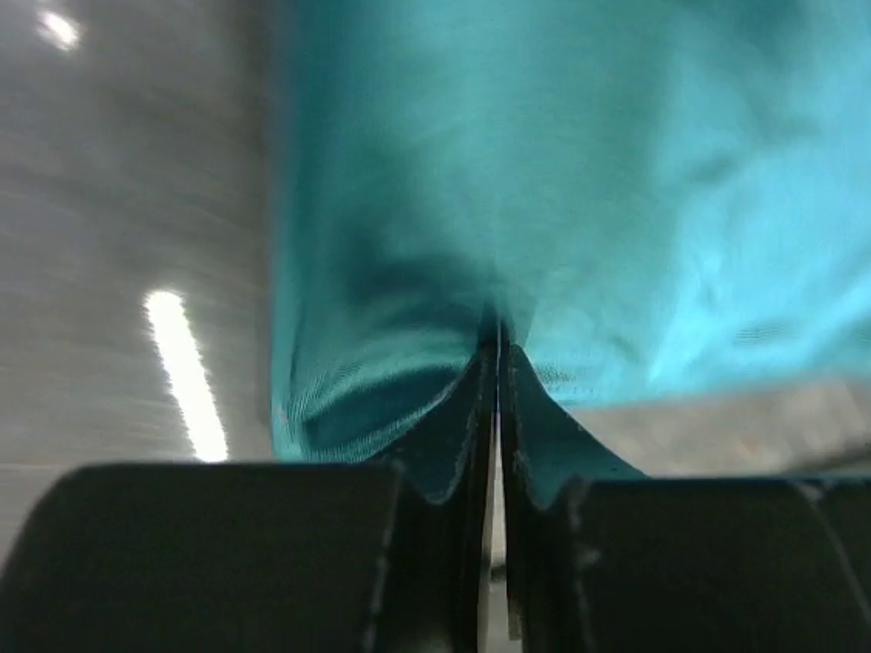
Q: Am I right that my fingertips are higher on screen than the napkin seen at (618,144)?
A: No.
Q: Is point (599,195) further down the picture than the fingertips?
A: No.
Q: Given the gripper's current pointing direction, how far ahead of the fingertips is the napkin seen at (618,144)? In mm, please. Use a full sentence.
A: The forward distance from the fingertips along the gripper's axis to the napkin seen at (618,144) is 29 millimetres.
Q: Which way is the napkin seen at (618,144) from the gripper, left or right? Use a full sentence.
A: With respect to the fingers, the napkin seen at (618,144) is located on the right.
